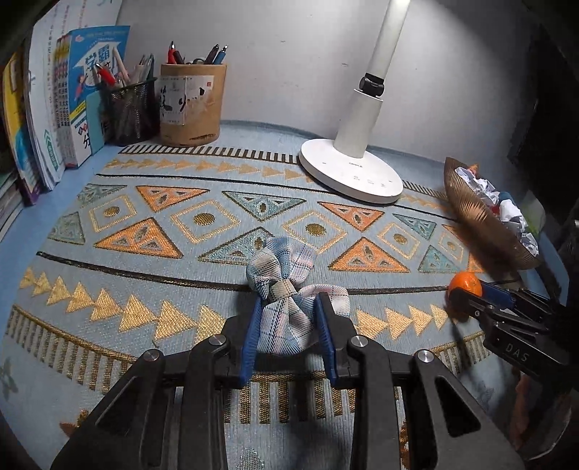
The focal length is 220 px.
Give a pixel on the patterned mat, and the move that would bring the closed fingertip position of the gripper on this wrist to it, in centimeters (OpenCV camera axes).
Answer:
(145,202), offset (-13.7, -7.2, 5.1)

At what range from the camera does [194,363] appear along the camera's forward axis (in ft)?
0.21

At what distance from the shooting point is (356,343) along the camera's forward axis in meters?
0.07

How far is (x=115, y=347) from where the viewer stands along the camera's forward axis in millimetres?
94

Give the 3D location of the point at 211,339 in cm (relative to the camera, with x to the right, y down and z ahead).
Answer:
(-2.9, 3.7, 7.6)

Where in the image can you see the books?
(91, 90)

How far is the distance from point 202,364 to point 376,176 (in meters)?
0.29

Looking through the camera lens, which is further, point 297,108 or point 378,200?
point 297,108

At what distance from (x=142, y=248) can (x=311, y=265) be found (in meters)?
0.13

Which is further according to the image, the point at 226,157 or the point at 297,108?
the point at 297,108

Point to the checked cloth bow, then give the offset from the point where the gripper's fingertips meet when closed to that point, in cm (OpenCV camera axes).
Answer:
(289, 286), offset (0.2, -1.0, -1.0)

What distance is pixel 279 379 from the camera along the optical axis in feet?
0.36

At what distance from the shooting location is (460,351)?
0.441ft

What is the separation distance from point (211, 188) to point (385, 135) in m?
0.34

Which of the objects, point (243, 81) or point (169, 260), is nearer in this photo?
point (169, 260)

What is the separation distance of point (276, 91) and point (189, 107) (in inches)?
5.86

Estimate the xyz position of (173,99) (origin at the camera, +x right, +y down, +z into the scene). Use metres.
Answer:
(-0.145, -0.182, 0.215)

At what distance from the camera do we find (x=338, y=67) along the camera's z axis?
0.883 feet

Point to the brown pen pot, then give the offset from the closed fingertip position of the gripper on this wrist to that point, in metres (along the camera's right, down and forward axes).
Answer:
(192,105), offset (-0.121, -0.210, 0.097)

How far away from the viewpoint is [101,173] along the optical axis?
19.9 cm

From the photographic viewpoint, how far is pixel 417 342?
0.452ft
